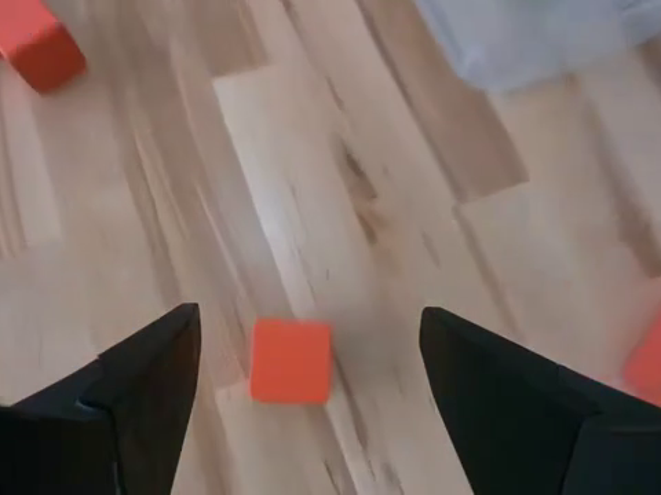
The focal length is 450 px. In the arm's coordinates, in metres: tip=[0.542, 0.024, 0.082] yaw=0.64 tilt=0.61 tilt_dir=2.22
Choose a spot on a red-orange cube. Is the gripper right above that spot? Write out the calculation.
Red-orange cube: pixel (291, 363)
Going straight down, the gripper lands at: (312, 343)
Error right in the picture ≈ -0.008 m
Error up in the picture ≈ -0.008 m
Picture right, in the arm's axes = (cos(yaw), sin(yaw)) = (cos(0.64), sin(0.64)) = (0.802, 0.597)
Picture up, in the arm's axes = (-sin(yaw), cos(yaw)) = (-0.597, 0.802)
Move = error right · picture right + error up · picture up = -0.008 · (0.802, 0.597) + (-0.008) · (-0.597, 0.802) = (-0.002, -0.011) m
Goal = tip + move = (0.542, 0.024) + (-0.002, -0.011) = (0.540, 0.013) m
Distance to move = √((-0.002)² + (-0.011)²) = 0.011 m
Lined up (within 0.02 m)? 0.011 < 0.02, so yes
